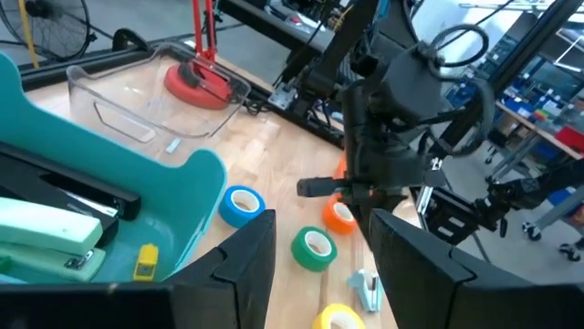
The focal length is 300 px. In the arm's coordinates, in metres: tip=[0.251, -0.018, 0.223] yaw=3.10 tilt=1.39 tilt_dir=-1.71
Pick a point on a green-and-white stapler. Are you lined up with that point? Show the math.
Green-and-white stapler: at (46, 239)
Where the gripper would land if lowered vertically: below the picture
Error right in the picture ~ -0.142 m
Error up in the picture ~ 0.086 m
Picture right, in the arm's axes = (cos(yaw), sin(yaw)) = (cos(3.10), sin(3.10)) = (-0.999, 0.042)
Picture up, in the arm's axes = (-sin(yaw), cos(yaw)) = (-0.042, -0.999)
Move = error right * picture right + error up * picture up = -0.142 * (-0.999, 0.042) + 0.086 * (-0.042, -0.999) = (0.138, -0.092) m
Goal = tip + move = (0.251, -0.018) + (0.138, -0.092) = (0.389, -0.110) m
Distance to move = sqrt(0.138**2 + (-0.092)**2) = 0.166 m
Lined up (within 0.02 m)? 0.166 >= 0.02, so no
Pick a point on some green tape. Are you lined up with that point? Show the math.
Green tape: at (314, 249)
Where the gripper would land if lowered vertically: below the picture
Error right in the picture ~ 0.124 m
Error up in the picture ~ 0.208 m
Picture right, in the arm's axes = (cos(yaw), sin(yaw)) = (cos(3.10), sin(3.10)) = (-0.999, 0.042)
Picture up, in the arm's axes = (-sin(yaw), cos(yaw)) = (-0.042, -0.999)
Move = error right * picture right + error up * picture up = 0.124 * (-0.999, 0.042) + 0.208 * (-0.042, -0.999) = (-0.133, -0.203) m
Goal = tip + move = (0.251, -0.018) + (-0.133, -0.203) = (0.118, -0.221) m
Distance to move = sqrt((-0.133)**2 + (-0.203)**2) = 0.243 m
Lined up (within 0.02 m)? 0.243 >= 0.02, so no
